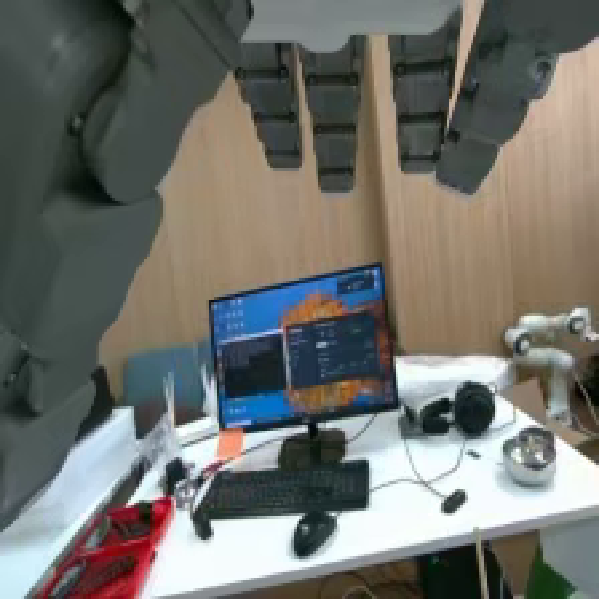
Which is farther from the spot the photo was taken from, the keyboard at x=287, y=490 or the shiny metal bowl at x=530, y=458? keyboard
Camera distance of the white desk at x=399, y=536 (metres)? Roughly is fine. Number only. 0.75
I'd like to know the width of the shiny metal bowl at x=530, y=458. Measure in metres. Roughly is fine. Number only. 0.11
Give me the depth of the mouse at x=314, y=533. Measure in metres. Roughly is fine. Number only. 0.76
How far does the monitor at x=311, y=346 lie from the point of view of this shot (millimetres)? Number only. 1102
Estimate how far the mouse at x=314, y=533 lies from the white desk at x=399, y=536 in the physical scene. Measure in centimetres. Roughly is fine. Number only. 18
